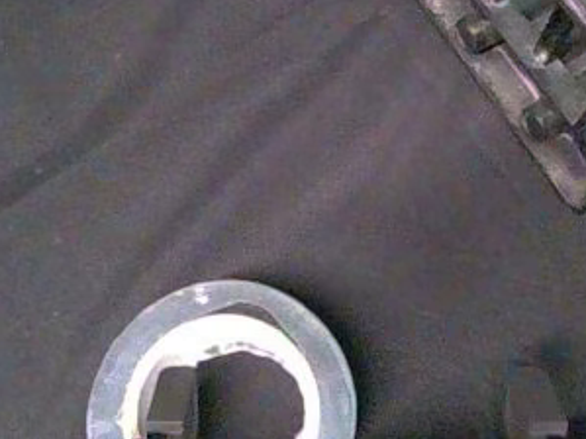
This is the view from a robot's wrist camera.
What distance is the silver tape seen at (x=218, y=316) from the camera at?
Approximately 186 mm
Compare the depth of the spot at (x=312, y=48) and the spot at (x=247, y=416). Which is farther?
The spot at (x=312, y=48)
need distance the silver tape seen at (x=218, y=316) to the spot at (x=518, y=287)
Approximately 78 mm
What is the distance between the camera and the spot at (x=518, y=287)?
Approximately 202 mm
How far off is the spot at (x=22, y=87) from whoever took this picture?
Approximately 228 mm
